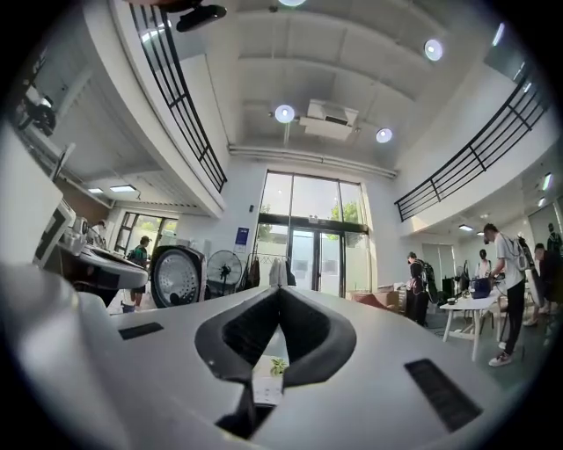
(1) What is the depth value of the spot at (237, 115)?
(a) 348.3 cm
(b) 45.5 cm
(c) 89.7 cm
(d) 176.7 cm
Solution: (a) 348.3 cm
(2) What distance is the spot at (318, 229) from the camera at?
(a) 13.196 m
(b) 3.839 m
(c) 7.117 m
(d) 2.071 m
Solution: (b) 3.839 m
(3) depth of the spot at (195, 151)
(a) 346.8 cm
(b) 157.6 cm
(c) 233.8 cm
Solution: (c) 233.8 cm
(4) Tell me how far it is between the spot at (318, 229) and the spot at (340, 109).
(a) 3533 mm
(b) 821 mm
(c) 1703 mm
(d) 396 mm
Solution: (a) 3533 mm
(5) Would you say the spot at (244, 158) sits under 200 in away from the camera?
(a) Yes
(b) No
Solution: (a) Yes
